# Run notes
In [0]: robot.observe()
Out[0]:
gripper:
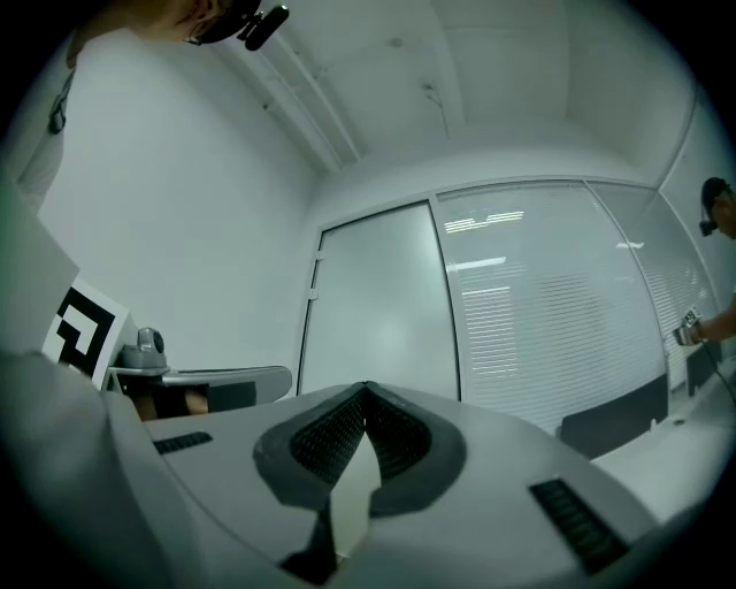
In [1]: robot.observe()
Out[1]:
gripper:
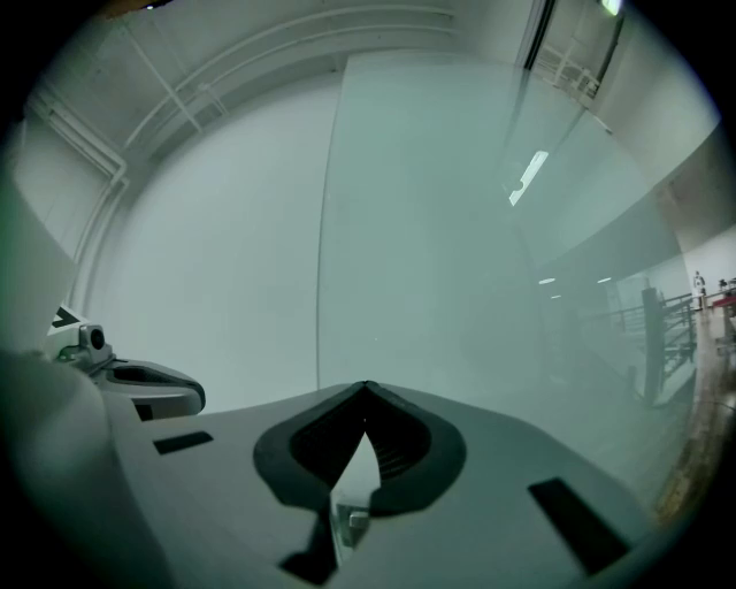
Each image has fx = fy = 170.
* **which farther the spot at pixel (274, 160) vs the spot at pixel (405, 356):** the spot at pixel (274, 160)
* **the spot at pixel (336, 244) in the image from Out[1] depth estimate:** 0.433 metres
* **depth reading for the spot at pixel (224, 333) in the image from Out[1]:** 0.389 metres
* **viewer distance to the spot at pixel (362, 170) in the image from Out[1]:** 0.481 metres
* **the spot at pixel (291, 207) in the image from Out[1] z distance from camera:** 0.476 metres
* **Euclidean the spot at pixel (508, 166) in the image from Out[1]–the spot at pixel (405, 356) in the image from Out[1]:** 0.772 metres
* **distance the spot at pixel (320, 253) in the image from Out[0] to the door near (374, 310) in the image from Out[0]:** 0.693 metres
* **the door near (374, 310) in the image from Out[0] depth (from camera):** 0.964 metres
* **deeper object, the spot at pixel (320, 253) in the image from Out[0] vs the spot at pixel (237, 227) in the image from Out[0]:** the spot at pixel (320, 253) in the image from Out[0]
